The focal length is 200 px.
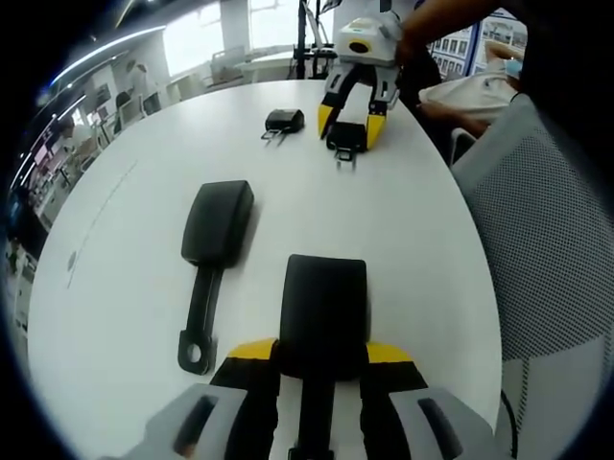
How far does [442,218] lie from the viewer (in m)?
0.180

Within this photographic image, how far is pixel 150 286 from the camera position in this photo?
13.7 centimetres

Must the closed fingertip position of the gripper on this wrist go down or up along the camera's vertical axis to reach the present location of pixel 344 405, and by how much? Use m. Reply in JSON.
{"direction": "down", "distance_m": 0.039}

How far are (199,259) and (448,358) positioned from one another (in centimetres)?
20.2

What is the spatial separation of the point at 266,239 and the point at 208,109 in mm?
452

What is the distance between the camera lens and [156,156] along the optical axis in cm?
25.7

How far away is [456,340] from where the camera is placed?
118 mm

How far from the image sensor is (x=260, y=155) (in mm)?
229

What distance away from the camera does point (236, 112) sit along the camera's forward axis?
32.8 cm

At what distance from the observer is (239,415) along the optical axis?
4.6 cm

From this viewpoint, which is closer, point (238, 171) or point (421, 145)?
point (238, 171)

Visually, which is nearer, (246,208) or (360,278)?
(360,278)

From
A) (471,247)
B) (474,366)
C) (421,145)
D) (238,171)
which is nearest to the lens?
(474,366)

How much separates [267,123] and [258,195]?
15.0 cm

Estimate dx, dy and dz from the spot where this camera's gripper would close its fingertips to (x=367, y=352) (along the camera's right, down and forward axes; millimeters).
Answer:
(22, -6, -23)

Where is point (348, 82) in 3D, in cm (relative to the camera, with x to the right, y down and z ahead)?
(4.5, -23.3, 21.3)

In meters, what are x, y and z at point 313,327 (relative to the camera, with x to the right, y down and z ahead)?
(-0.002, 0.041, 0.102)

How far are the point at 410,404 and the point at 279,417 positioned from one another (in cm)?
8.8

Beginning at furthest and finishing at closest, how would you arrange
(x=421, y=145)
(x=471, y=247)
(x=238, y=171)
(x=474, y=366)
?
(x=421, y=145)
(x=238, y=171)
(x=471, y=247)
(x=474, y=366)

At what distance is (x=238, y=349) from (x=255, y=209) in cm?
12.7

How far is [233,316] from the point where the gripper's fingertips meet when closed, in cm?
6.4

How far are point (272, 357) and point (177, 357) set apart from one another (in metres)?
0.083

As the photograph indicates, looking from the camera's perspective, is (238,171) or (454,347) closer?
(454,347)

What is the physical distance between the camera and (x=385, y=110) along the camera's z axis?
0.663 feet

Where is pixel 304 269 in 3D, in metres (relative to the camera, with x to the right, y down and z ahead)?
(-0.007, 0.012, 0.116)

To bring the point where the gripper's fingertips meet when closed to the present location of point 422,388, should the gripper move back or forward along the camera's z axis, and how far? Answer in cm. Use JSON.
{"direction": "back", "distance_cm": 5.7}

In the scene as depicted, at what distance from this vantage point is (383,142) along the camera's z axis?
0.254m
